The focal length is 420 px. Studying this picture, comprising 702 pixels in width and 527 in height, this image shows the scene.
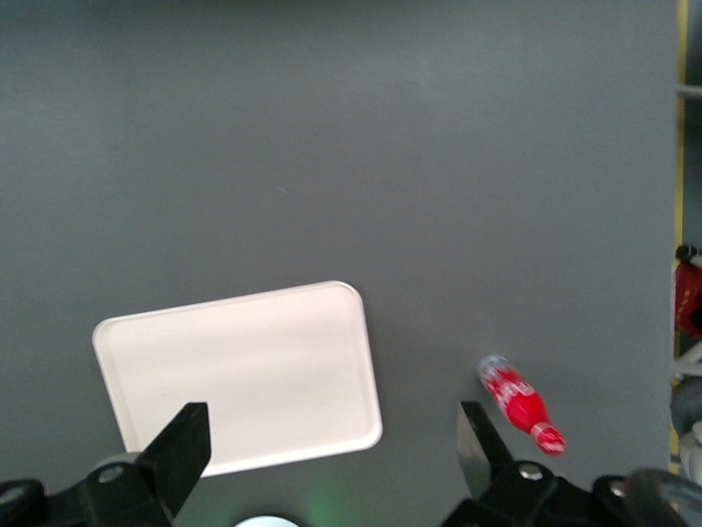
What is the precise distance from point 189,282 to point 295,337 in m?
0.168

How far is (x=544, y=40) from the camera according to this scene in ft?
1.839

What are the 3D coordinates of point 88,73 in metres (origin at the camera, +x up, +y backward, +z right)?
(0.242, -0.530, -0.339)

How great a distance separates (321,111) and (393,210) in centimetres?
16.3

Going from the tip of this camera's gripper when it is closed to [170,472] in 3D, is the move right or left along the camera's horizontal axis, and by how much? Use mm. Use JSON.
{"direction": "left", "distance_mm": 41}

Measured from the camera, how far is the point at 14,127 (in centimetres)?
53.6

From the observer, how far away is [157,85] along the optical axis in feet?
1.768

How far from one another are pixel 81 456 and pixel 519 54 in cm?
84.9

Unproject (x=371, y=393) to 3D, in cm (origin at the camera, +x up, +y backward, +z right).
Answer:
(-19.4, -63.3, 2.3)

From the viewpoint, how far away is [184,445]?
0.122m

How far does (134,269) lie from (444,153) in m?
0.456

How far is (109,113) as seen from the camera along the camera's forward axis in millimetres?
541

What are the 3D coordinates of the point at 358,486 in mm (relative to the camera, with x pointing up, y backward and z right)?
(-352, -664, 3)

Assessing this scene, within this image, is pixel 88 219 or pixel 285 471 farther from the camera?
pixel 285 471

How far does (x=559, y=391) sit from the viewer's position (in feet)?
2.159

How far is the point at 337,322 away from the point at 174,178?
296 mm

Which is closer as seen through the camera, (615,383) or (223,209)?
(223,209)

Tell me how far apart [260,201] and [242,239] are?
0.058 meters

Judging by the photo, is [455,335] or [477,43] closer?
[477,43]

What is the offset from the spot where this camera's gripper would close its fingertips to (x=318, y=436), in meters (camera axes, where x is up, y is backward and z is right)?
(-0.209, -0.487, -0.047)

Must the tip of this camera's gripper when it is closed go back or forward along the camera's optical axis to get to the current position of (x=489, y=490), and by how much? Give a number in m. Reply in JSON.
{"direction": "back", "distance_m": 0.065}

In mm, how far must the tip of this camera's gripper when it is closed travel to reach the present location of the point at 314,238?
446

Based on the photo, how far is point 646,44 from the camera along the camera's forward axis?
0.571 m

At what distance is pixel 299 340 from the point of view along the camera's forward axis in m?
0.613

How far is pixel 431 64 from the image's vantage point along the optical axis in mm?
557
